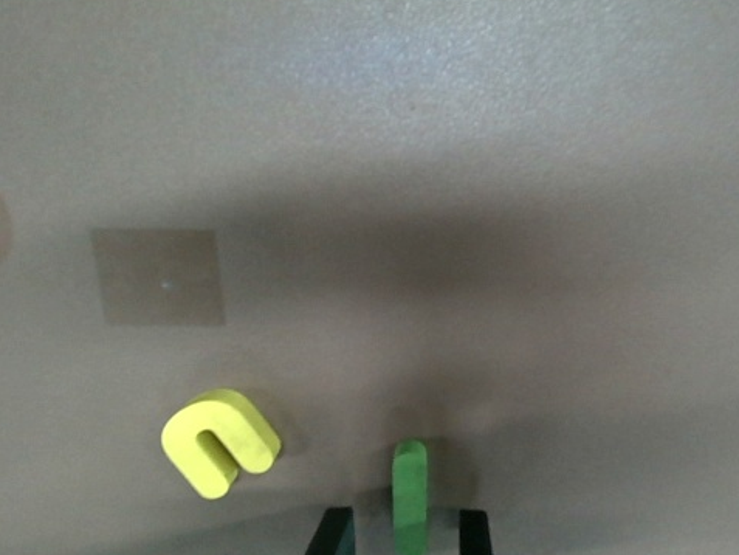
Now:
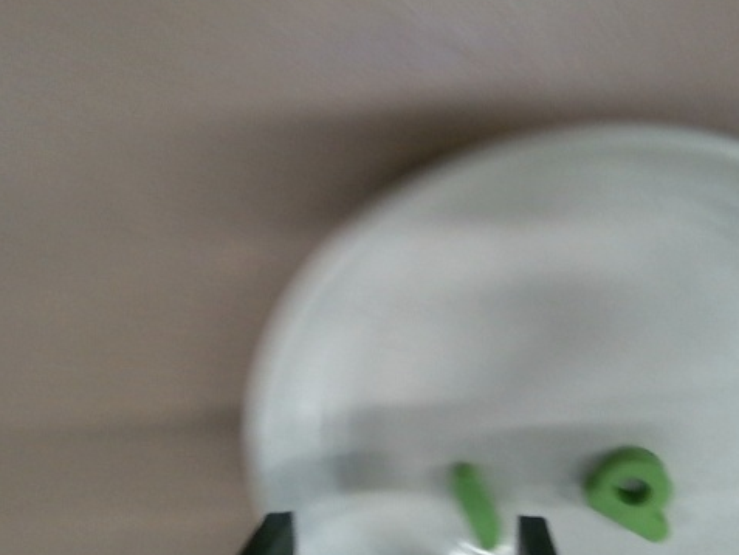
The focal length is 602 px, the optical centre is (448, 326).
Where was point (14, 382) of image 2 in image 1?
[683, 133]
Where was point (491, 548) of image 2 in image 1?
out of view
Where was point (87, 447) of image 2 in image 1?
out of view
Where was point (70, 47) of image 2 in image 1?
out of view
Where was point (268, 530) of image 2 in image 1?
on the gripper
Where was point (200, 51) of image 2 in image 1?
out of view
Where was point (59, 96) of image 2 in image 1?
out of view
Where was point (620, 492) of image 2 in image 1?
out of view
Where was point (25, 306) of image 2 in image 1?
out of view
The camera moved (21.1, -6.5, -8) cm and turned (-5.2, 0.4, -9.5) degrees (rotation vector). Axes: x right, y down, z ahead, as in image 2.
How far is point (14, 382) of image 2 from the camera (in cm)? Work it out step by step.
In image 1: (683, 133)
Lens distortion: small
With the camera's turn undone = (683, 133) rotated by (5.2, -0.4, 9.5) degrees = (719, 115)
Shift in x = 719 − 14 = 705 px
Pixels from centre = 719 − 448 = 271 px
Depth = (focal length × move right − pixels from centre × move ahead) / shift = (602 × 21.1 − 271 × (-8)) / 705 = (12702.2 − (-2168)) / 705 = 14870.2 / 705 = 21.1 cm
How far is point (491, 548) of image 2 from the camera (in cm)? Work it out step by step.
In image 1: out of view, so can't triangulate
Depth ≈ 20.8 cm
